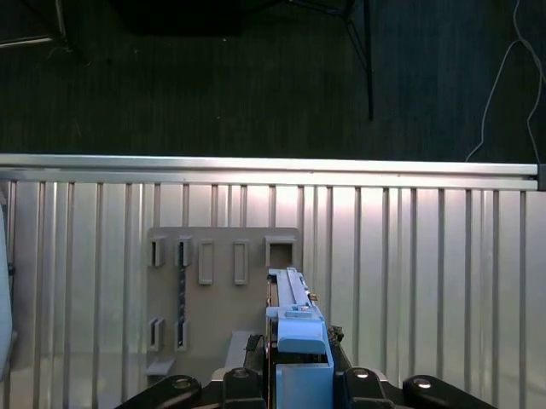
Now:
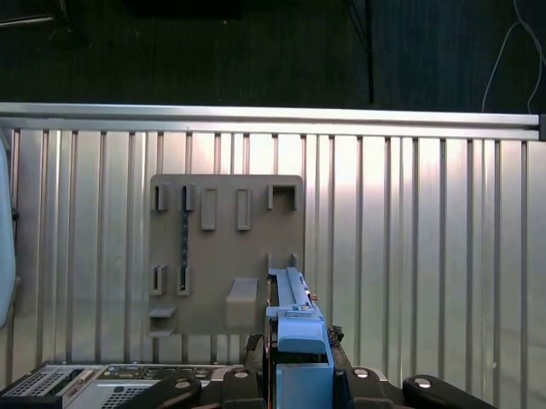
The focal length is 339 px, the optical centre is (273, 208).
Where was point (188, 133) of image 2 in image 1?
[185, 184]
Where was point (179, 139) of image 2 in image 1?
[176, 190]
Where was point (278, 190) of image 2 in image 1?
[275, 245]
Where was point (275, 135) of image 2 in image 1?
[273, 186]
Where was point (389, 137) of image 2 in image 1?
[387, 188]
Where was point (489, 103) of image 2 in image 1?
[488, 122]
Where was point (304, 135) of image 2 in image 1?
[301, 186]
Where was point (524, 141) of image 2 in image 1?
[522, 190]
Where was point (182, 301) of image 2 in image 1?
[180, 355]
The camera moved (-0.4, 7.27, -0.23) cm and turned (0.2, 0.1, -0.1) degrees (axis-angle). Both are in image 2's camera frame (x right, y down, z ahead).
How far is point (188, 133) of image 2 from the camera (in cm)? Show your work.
Same point in image 1: (185, 184)
Lens distortion: small
Without the rotation = (185, 184) rotated by (-0.2, -0.1, 0.1) degrees = (184, 185)
Shift in y = 185 - 133 = 52 px
Pixels from centre = 185 - 208 = -23 px
Depth = (focal length * move down - pixels from centre * move ahead) / shift = (339 * 7.27 - (-23) * (-0.23)) / 52 = (2464.53 - 5.29) / 52 = 2459.24 / 52 = 47.3 cm
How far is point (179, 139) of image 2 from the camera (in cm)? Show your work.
Same point in image 1: (176, 190)
Lens distortion: small
Without the rotation = (176, 190) rotated by (-0.2, -0.1, 0.1) degrees = (175, 191)
Shift in y = 191 - 139 = 52 px
Pixels from centre = 191 - 208 = -17 px
Depth = (focal length * move down - pixels from centre * move ahead) / shift = (339 * 7.27 - (-17) * (-0.23)) / 52 = (2464.53 - 3.91) / 52 = 2460.62 / 52 = 47.3 cm
